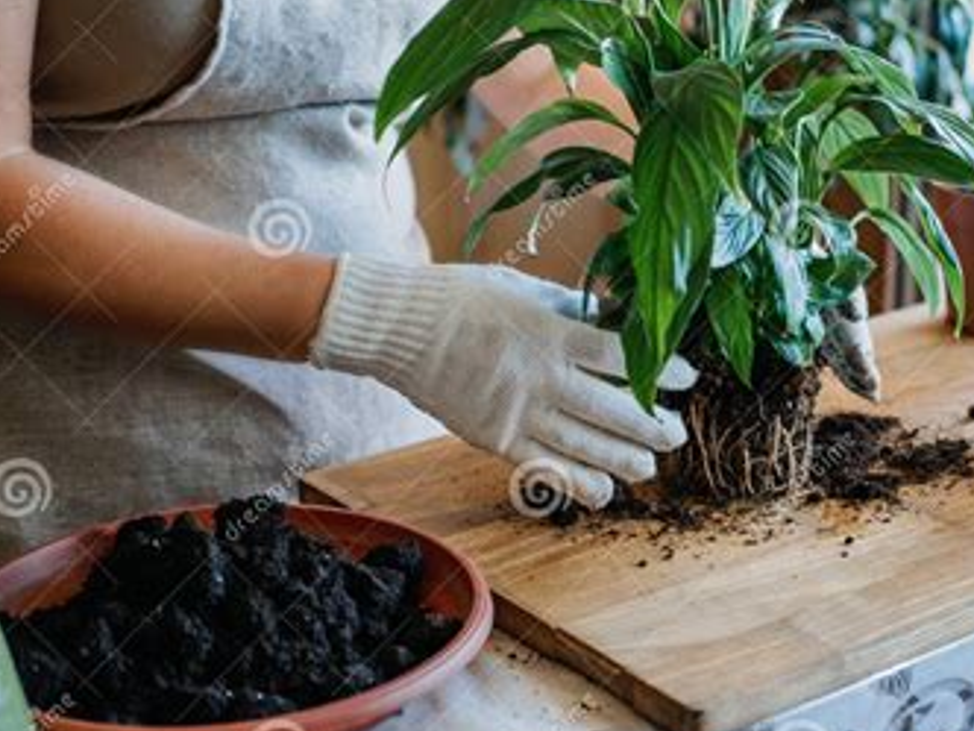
Input: The white gardening glove located at [500, 368] less wide than 0.054 m?
Output: Nope.
